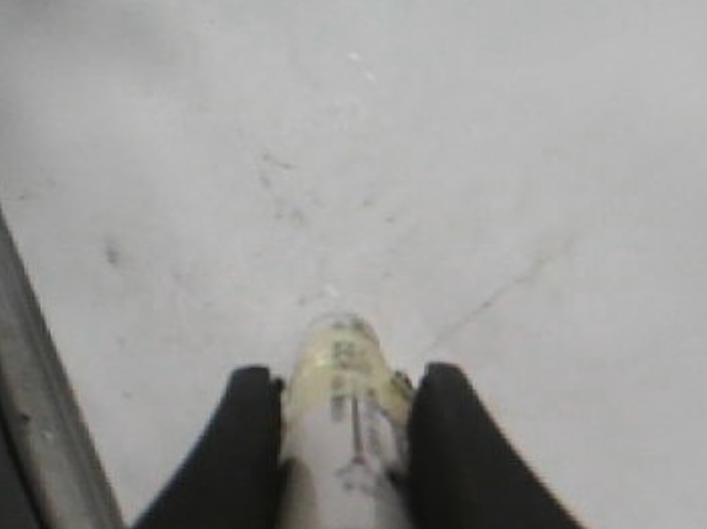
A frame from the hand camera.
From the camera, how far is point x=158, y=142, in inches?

12.6 in.

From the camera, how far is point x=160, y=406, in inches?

11.4 in.

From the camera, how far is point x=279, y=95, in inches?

12.0 in.

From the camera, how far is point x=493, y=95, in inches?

10.7 in.

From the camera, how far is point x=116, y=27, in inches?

13.6 in.

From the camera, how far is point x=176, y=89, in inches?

12.7 in.

